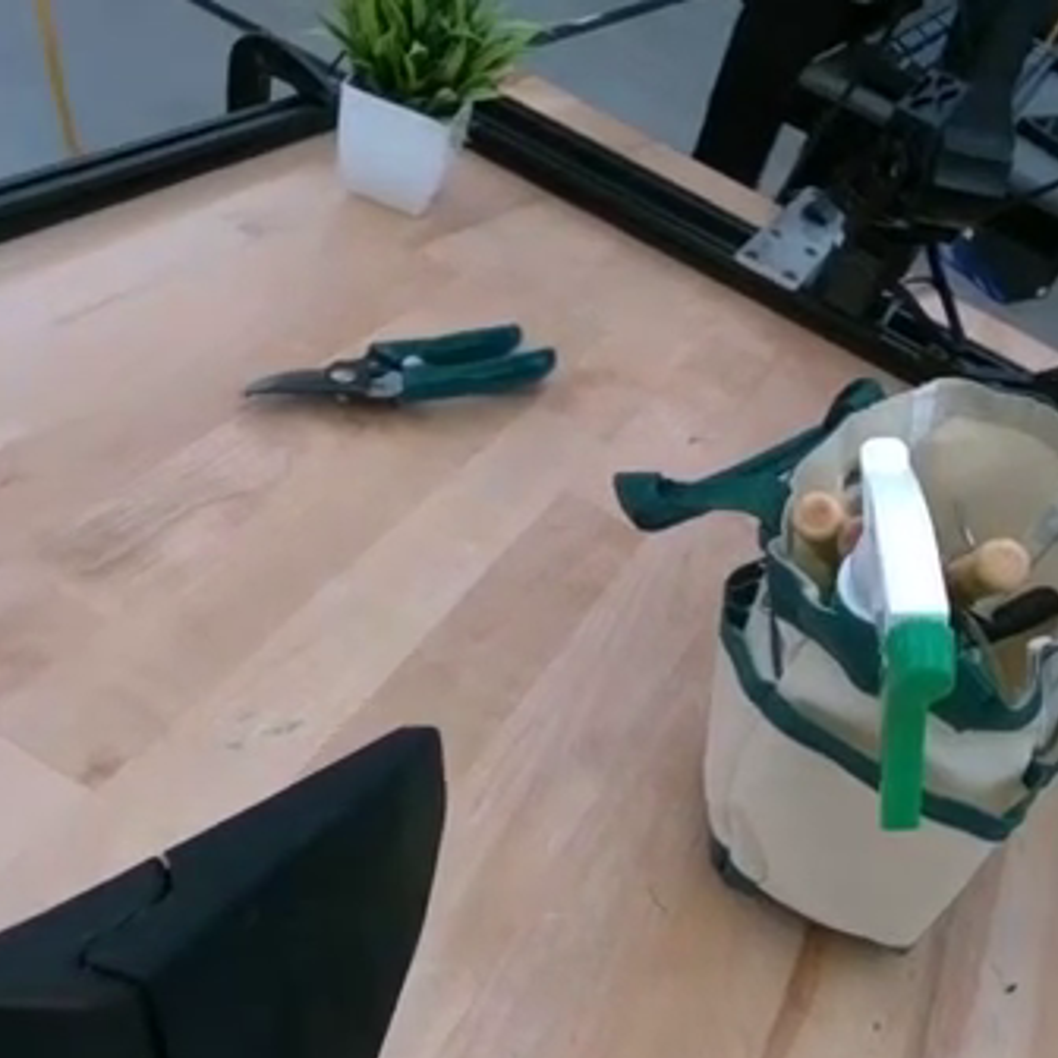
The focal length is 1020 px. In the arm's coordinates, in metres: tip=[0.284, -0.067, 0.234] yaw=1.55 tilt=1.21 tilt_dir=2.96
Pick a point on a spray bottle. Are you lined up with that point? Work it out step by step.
Spray bottle: pixel (895, 584)
Where the gripper would land if lowered vertically: below the picture
Offset right in the picture ≈ 0.067 m
Offset up in the picture ≈ 0.107 m
Picture right, in the arm's axes = (cos(yaw), sin(yaw)) = (cos(1.55), sin(1.55)) = (0.021, 1.000)
Picture up, in the arm's axes = (-sin(yaw), cos(yaw)) = (-1.000, 0.021)
Move = offset right · picture right + offset up · picture up = 0.067 · (0.021, 1.000) + 0.107 · (-1.000, 0.021) = (-0.106, 0.069) m
New position = tip + move = (0.284, -0.067) + (-0.106, 0.069) = (0.178, 0.002) m
Distance to move = √((-0.106)² + 0.069²) = 0.126 m
Lined up (within 0.02 m)? 0.126 ≥ 0.02, so no
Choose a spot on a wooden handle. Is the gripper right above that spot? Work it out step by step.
Wooden handle: pixel (993, 568)
Where the gripper would land if lowered vertically: below the picture
Offset right in the picture ≈ 0.129 m
Offset up in the picture ≈ 0.168 m
Picture right, in the arm's axes = (cos(yaw), sin(yaw)) = (cos(1.55), sin(1.55)) = (0.021, 1.000)
Picture up, in the arm's axes = (-sin(yaw), cos(yaw)) = (-1.000, 0.021)
Move = offset right · picture right + offset up · picture up = 0.129 · (0.021, 1.000) + 0.168 · (-1.000, 0.021) = (-0.165, 0.133) m
New position = tip + move = (0.284, -0.067) + (-0.165, 0.133) = (0.119, 0.066) m
Distance to move = √((-0.165)² + 0.133²) = 0.212 m
Lined up (within 0.02 m)? 0.212 ≥ 0.02, so no
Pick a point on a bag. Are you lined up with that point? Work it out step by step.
Bag: pixel (1021, 483)
Where the gripper would land if lowered vertically: below the picture
Offset right in the picture ≈ 0.191 m
Offset up in the picture ≈ 0.277 m
Picture right, in the arm's axes = (cos(yaw), sin(yaw)) = (cos(1.55), sin(1.55)) = (0.021, 1.000)
Picture up, in the arm's axes = (-sin(yaw), cos(yaw)) = (-1.000, 0.021)
Move = offset right · picture right + offset up · picture up = 0.191 · (0.021, 1.000) + 0.277 · (-1.000, 0.021) = (-0.273, 0.197) m
New position = tip + move = (0.284, -0.067) + (-0.273, 0.197) = (0.011, 0.130) m
Distance to move = √((-0.273)² + 0.197²) = 0.337 m
Lined up (within 0.02 m)? 0.337 ≥ 0.02, so no
